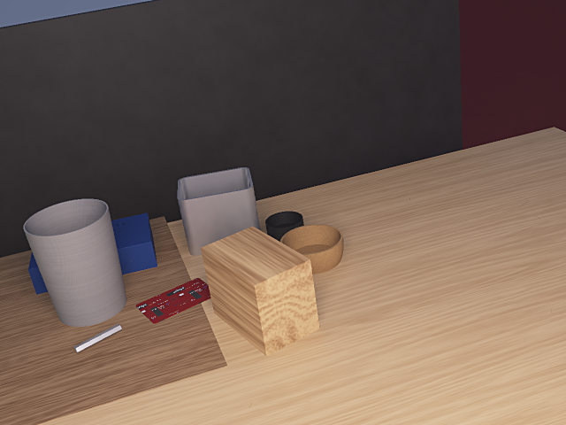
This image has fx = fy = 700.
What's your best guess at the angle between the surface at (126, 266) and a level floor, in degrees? 90°.
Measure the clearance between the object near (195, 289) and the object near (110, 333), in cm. 3 cm.
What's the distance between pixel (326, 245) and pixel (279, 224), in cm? 10 cm.
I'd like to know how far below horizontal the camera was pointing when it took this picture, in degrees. 25°.
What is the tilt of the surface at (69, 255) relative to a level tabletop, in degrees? 87°.
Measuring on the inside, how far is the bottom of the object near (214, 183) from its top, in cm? 8 cm.
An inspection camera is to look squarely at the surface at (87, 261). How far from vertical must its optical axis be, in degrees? 87°.
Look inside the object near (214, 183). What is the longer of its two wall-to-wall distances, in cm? 9 cm.
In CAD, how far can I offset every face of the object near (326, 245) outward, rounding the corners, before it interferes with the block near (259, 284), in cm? 5 cm.
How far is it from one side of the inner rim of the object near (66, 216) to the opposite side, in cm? 9 cm.
